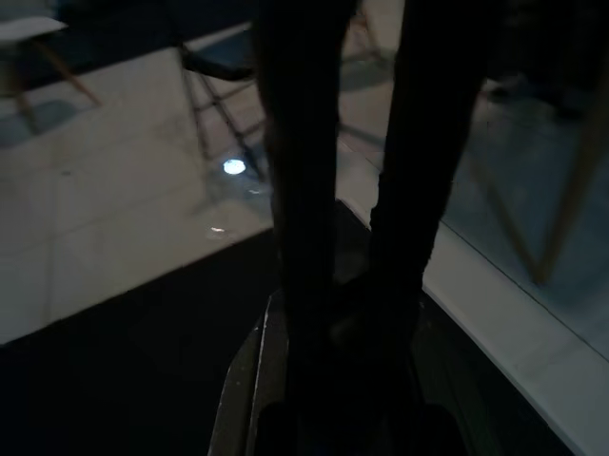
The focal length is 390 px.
<question>For the spot at <502, 240> and the spot at <457, 418>, which is farther from the camera?</question>
<answer>The spot at <502, 240></answer>
<question>Guess how far the spot at <231, 412> is from the lens.</question>
<answer>About 6.5 cm</answer>
<question>how far is the spot at <223, 418> from the spot at <457, 418> in real life</question>
<answer>About 4.0 cm</answer>
<question>which one is more distant the spot at <533, 289> or the spot at <223, 418></question>
<answer>The spot at <533, 289></answer>
<question>Report the point-to-point distance between the spot at <535, 317> and the spot at <502, 240>.</question>
<answer>About 21.3 cm</answer>
<question>how far is the spot at <506, 275> from the spot at <533, 289> in real life</question>
<answer>About 6.1 cm</answer>
<question>Along the viewing direction, how far away is the spot at <506, 275>?</question>
<answer>About 90.0 cm</answer>
